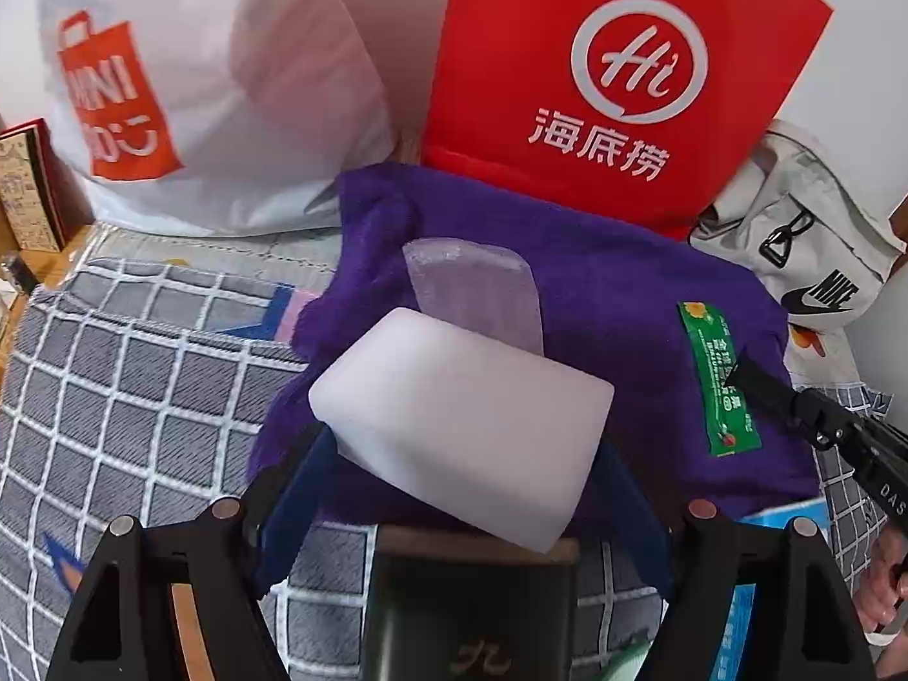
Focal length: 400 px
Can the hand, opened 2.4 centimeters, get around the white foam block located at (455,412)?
no
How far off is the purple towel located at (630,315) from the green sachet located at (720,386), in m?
0.094 meters
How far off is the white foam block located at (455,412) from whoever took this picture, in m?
0.106 meters
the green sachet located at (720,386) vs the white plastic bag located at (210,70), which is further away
the green sachet
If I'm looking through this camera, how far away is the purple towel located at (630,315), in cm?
27.3 centimeters
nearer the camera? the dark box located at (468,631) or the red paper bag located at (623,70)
the dark box
